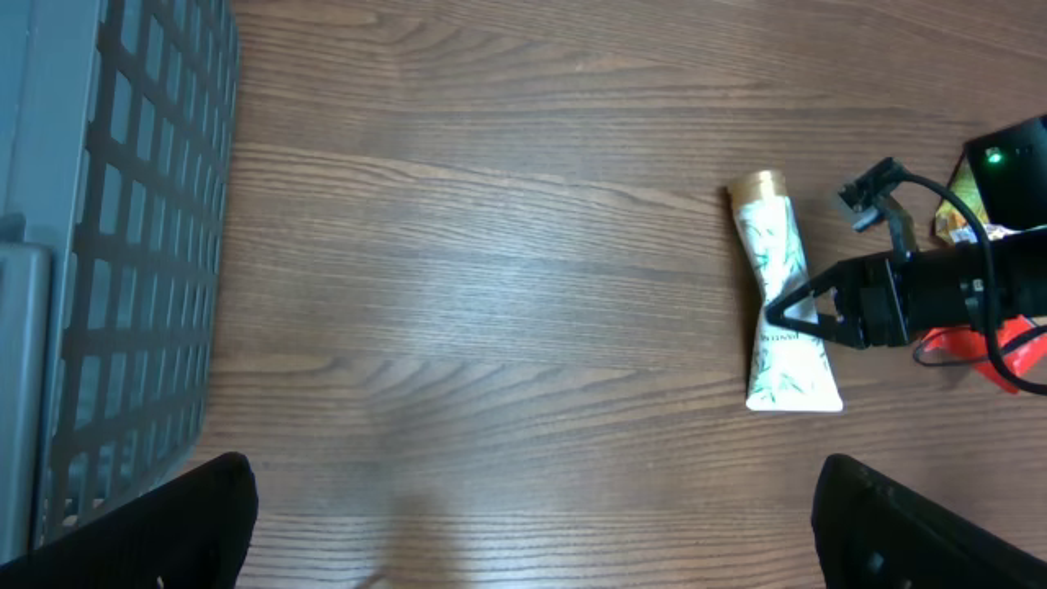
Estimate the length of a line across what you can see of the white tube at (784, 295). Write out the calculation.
Actual size ≈ 20.9 cm
Edge pixels: (774, 171), (794, 409)
Size in the image = √((794 - 774)² + (409 - 171)²) = 239 px
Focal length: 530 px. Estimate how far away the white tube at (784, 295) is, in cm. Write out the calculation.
Depth = focal length · actual size / size in the image = 530 · 20.9 / 239 = 46.3 cm
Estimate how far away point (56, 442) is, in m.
0.172
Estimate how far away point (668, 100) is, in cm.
49.2
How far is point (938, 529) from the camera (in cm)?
6.6
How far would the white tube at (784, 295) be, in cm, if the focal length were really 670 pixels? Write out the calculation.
Depth = focal length · actual size / size in the image = 670 · 20.9 / 239 = 58.6 cm
